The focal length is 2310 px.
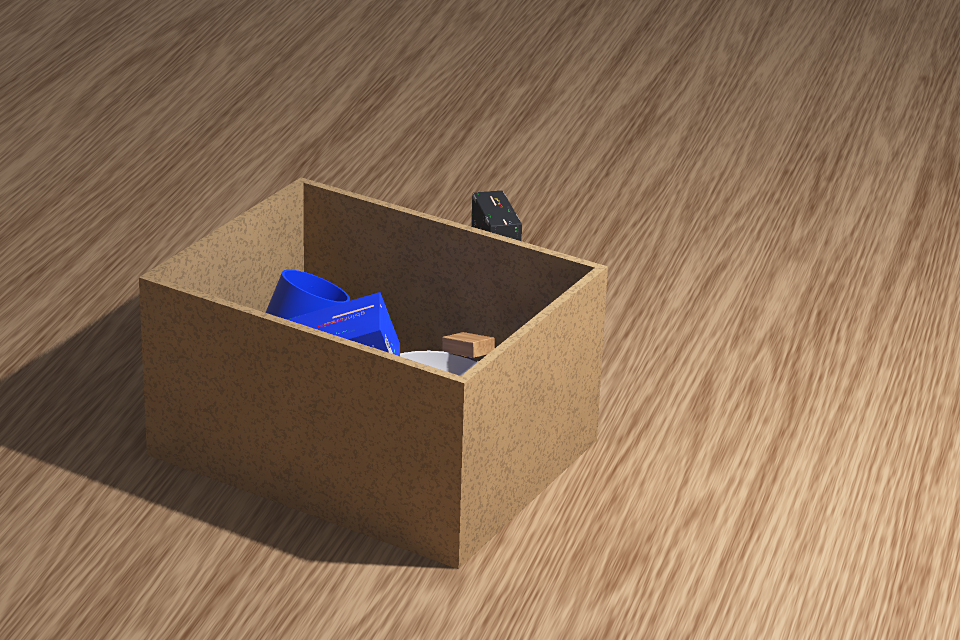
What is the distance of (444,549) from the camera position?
2.36 meters

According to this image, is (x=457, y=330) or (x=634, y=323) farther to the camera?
(x=634, y=323)

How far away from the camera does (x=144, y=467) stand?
2.51 meters

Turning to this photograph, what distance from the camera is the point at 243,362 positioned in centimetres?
239.9

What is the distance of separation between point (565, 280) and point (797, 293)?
1.677 feet

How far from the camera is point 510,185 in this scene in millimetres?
3169

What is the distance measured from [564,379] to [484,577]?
0.24 meters

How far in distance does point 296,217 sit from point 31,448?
15.75 inches

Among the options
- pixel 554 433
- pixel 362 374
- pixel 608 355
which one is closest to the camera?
pixel 362 374

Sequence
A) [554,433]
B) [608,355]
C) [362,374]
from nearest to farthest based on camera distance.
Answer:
[362,374] < [554,433] < [608,355]

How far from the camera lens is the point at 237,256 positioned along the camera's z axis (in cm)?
256.5

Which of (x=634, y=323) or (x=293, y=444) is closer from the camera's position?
(x=293, y=444)

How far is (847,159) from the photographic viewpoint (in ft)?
10.76

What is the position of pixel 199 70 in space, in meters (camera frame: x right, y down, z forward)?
(-0.425, -0.378, 3.494)

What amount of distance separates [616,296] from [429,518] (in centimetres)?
62.9

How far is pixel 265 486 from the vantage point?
2457 mm

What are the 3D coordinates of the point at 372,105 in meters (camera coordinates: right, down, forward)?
(-0.158, -0.316, 3.397)

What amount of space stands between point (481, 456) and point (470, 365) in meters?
0.20

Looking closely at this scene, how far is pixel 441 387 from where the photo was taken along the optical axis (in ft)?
7.45

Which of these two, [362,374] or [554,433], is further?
[554,433]

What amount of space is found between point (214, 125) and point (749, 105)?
794mm

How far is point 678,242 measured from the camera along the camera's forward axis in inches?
119.32

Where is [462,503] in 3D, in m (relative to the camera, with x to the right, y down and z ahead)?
(-0.018, 0.185, 2.324)
